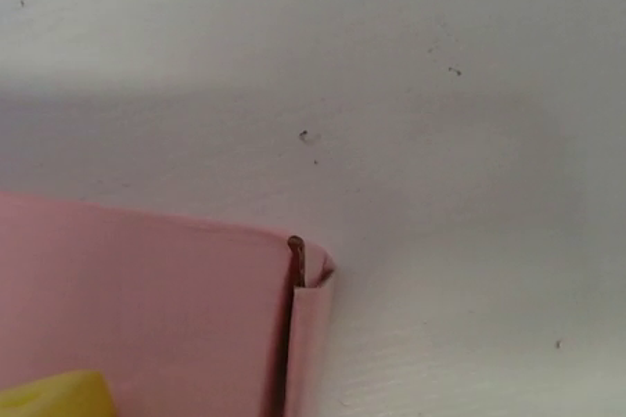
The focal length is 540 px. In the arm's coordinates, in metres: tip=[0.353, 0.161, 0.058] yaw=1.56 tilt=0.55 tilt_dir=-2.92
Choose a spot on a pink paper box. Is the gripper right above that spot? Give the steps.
Pink paper box: pixel (201, 317)
Spot straight below the gripper: (397, 336)
Gap right in the image: about -0.035 m
Gap up in the image: about 0.011 m
Image right, in the arm's axes = (cos(yaw), sin(yaw)) = (cos(1.56), sin(1.56)) = (0.011, 1.000)
Image up, in the arm's axes = (-sin(yaw), cos(yaw)) = (-1.000, 0.011)
Move = gap right * image right + gap up * image up = -0.035 * (0.011, 1.000) + 0.011 * (-1.000, 0.011) = (-0.011, -0.035) m
Target = tip + move = (0.353, 0.161) + (-0.011, -0.035) = (0.342, 0.126) m
Length of the move = sqrt((-0.011)^2 + (-0.035)^2) = 0.037 m
Lined up (within 0.02 m)? 0.037 >= 0.02, so no
